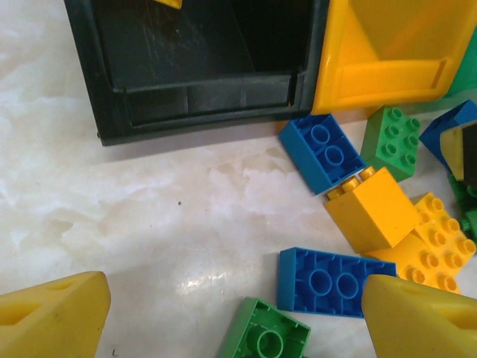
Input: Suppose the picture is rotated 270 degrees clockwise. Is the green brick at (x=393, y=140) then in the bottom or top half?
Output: Top
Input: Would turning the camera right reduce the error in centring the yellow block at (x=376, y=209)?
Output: Yes
